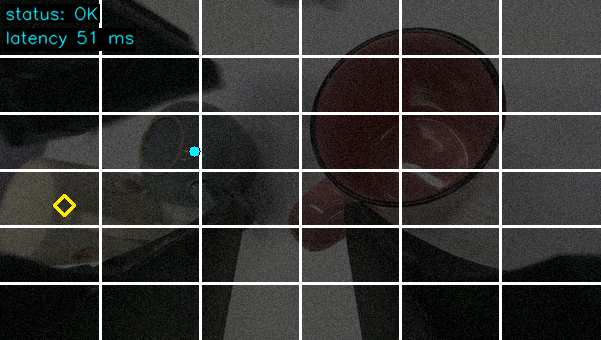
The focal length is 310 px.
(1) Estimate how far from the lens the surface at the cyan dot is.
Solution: 0.240 m
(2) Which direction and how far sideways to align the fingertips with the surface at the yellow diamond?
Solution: left by 0.203 m
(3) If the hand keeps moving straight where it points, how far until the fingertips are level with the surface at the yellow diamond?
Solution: 0.063 m
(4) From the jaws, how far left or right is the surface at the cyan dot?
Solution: left by 0.079 m
